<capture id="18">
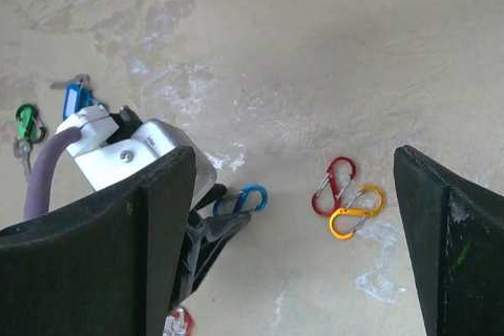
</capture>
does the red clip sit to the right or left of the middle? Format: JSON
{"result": "right"}

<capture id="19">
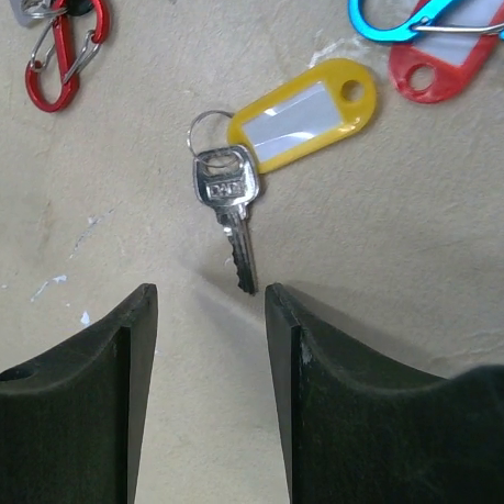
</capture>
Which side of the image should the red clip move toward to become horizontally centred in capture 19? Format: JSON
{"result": "right"}

